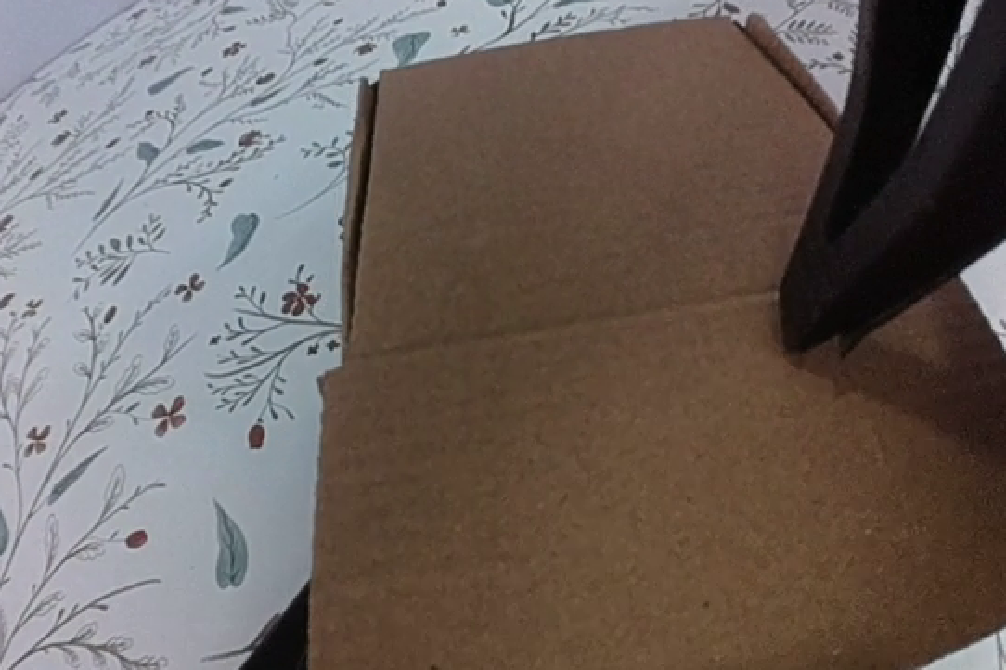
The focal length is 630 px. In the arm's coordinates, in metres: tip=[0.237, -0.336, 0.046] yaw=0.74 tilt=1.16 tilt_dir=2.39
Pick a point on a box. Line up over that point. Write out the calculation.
Box: at (602, 509)
Going straight down, the gripper lands at: (468, 593)
Gap right in the picture ~ 0.023 m
Gap up in the picture ~ 0.002 m
Picture right, in the arm's axes = (cos(yaw), sin(yaw)) = (cos(0.74), sin(0.74)) = (0.738, 0.674)
Picture up, in the arm's axes = (-sin(yaw), cos(yaw)) = (-0.674, 0.738)
Move = gap right * picture right + gap up * picture up = 0.023 * (0.738, 0.674) + 0.002 * (-0.674, 0.738) = (0.016, 0.017) m
Target = tip + move = (0.237, -0.336) + (0.016, 0.017) = (0.253, -0.319) m
Distance to move = sqrt(0.016**2 + 0.017**2) = 0.023 m
Lined up before moving (within 0.02 m)? 0.023 >= 0.02, so no
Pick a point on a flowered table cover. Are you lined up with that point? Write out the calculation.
Flowered table cover: at (110, 284)
Going straight down, the gripper lands at: (468, 593)
Gap right in the picture ~ -0.159 m
Gap up in the picture ~ 0.127 m
Picture right, in the arm's axes = (cos(yaw), sin(yaw)) = (cos(0.74), sin(0.74)) = (0.738, 0.674)
Picture up, in the arm's axes = (-sin(yaw), cos(yaw)) = (-0.674, 0.738)
Move = gap right * picture right + gap up * picture up = -0.159 * (0.738, 0.674) + 0.127 * (-0.674, 0.738) = (-0.203, -0.013) m
Target = tip + move = (0.237, -0.336) + (-0.203, -0.013) = (0.034, -0.349) m
Distance to move = sqrt((-0.203)**2 + (-0.013)**2) = 0.203 m
Lined up (within 0.02 m)? 0.203 >= 0.02, so no
